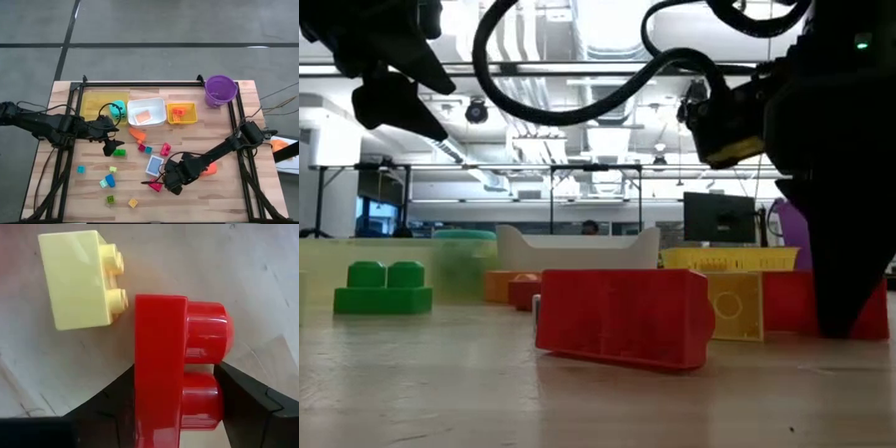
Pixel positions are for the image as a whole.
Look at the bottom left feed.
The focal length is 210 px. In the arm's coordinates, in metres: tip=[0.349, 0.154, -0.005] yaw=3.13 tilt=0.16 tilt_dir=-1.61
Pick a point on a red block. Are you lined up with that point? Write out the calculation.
Red block: pixel (169, 378)
Going straight down, the gripper lands at: (182, 374)
Error right in the picture ≈ -0.007 m
Error up in the picture ≈ 0.010 m
Picture right, in the arm's axes = (cos(yaw), sin(yaw)) = (cos(3.13), sin(3.13)) = (-1.000, 0.012)
Picture up, in the arm's axes = (-sin(yaw), cos(yaw)) = (-0.012, -1.000)
Move = error right × picture right + error up × picture up = -0.007 × (-1.000, 0.012) + 0.010 × (-0.012, -1.000) = (0.007, -0.010) m
Target = tip + move = (0.349, 0.154) + (0.007, -0.010) = (0.356, 0.144) m
Length of the move = √(0.007² + (-0.010)²) = 0.012 m
Lined up (within 0.02 m)? 0.012 < 0.02, so yes
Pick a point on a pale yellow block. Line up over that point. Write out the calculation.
Pale yellow block: pixel (82, 279)
Going straight down, the gripper lands at: (182, 374)
Error right in the picture ≈ -0.038 m
Error up in the picture ≈ 0.046 m
Picture right, in the arm's axes = (cos(yaw), sin(yaw)) = (cos(3.13), sin(3.13)) = (-1.000, 0.012)
Picture up, in the arm's axes = (-sin(yaw), cos(yaw)) = (-0.012, -1.000)
Move = error right × picture right + error up × picture up = -0.038 × (-1.000, 0.012) + 0.046 × (-0.012, -1.000) = (0.037, -0.046) m
Target = tip + move = (0.349, 0.154) + (0.037, -0.046) = (0.386, 0.108) m
Length of the move = √(0.037² + (-0.046)²) = 0.059 m
Lined up before moving (within 0.02 m)? 0.059 ≥ 0.02, so no
